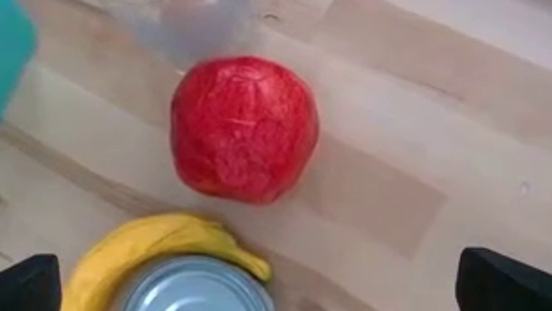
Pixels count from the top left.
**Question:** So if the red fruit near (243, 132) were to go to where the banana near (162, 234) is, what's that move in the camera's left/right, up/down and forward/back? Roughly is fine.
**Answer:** 2 inches to the left / 2 inches down / 2 inches forward

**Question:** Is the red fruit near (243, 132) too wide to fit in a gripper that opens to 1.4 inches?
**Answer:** yes

